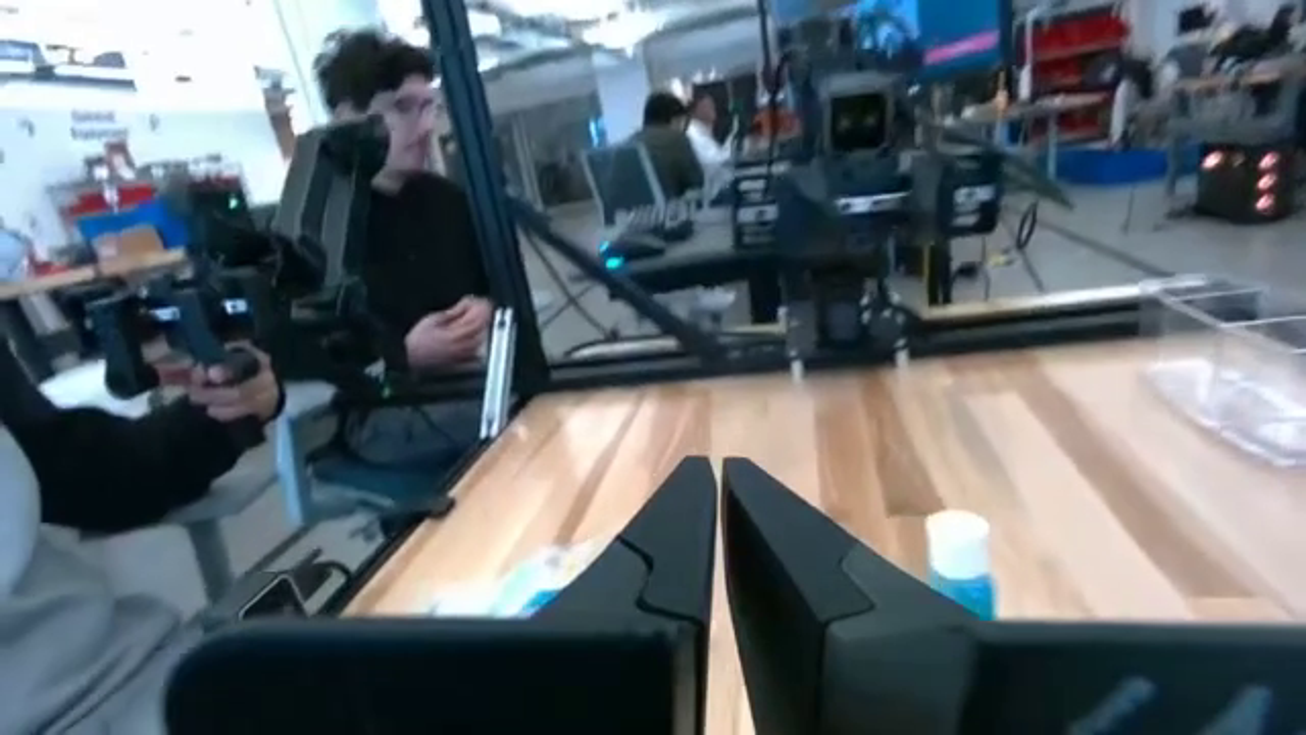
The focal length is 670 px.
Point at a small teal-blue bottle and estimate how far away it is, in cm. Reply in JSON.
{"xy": [953, 527], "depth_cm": 27.5}
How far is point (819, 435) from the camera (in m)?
0.572
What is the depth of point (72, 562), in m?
0.697
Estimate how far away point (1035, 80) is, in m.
4.825
